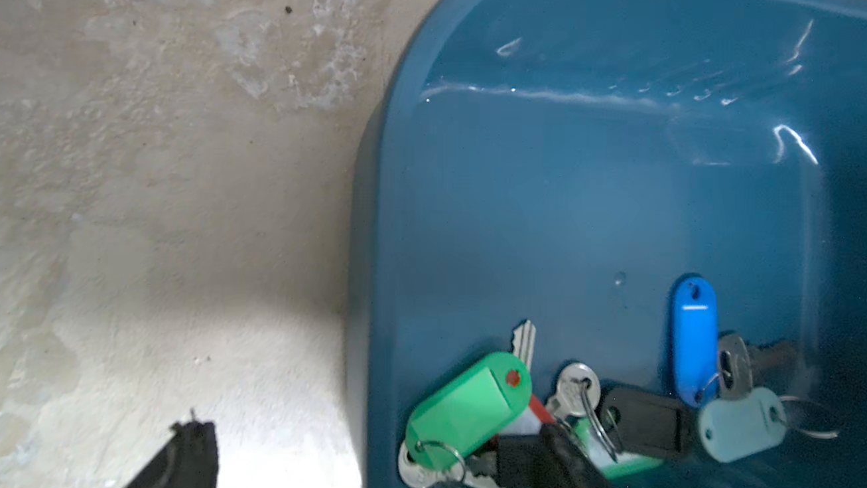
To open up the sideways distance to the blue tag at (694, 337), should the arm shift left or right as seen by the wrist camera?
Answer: left
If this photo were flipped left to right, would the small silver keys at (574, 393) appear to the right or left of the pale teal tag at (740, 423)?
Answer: right
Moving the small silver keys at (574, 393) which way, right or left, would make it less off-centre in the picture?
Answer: left
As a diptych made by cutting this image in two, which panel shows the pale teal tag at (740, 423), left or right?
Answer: right
